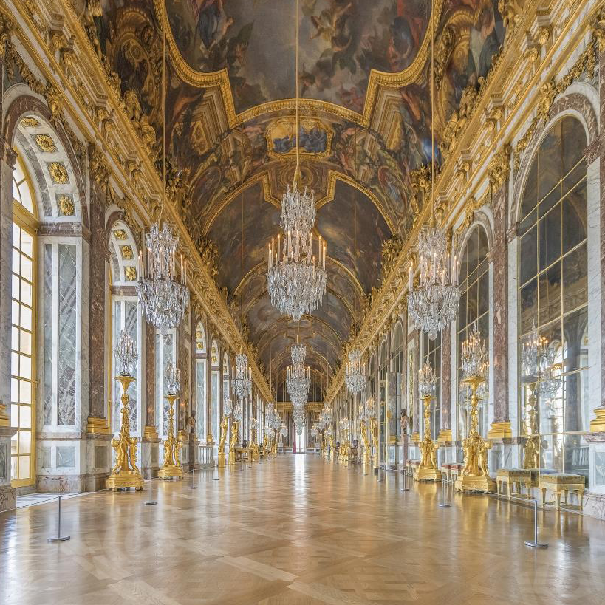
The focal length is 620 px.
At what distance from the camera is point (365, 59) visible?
54.5 feet

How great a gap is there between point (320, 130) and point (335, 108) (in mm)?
1611

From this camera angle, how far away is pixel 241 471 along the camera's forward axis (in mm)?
20335

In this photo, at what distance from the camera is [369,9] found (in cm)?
1519

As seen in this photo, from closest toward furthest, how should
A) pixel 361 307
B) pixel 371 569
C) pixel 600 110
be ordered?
pixel 371 569
pixel 600 110
pixel 361 307

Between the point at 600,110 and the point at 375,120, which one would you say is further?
the point at 375,120

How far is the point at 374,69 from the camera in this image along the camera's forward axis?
54.6 feet

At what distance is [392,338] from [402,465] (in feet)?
16.9

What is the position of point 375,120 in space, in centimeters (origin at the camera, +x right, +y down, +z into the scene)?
(217, -539, 1850)

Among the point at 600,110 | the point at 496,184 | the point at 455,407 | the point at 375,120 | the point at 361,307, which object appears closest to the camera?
the point at 600,110

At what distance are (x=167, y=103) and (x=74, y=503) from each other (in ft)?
33.3

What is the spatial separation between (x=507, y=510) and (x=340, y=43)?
41.9 ft

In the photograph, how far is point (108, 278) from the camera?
12880 millimetres

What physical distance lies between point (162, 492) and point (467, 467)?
551cm

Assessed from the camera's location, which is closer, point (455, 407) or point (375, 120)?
point (455, 407)

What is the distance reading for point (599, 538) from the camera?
577cm

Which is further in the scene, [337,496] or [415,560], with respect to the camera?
[337,496]

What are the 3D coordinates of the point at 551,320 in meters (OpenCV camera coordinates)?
(3.74, 0.27, 9.34)

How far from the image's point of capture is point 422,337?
1871 cm

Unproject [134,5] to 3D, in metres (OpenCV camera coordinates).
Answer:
(-3.34, -5.88, 12.31)

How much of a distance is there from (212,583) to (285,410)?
226ft

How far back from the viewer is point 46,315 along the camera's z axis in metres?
10.8

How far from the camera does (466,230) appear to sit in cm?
1424
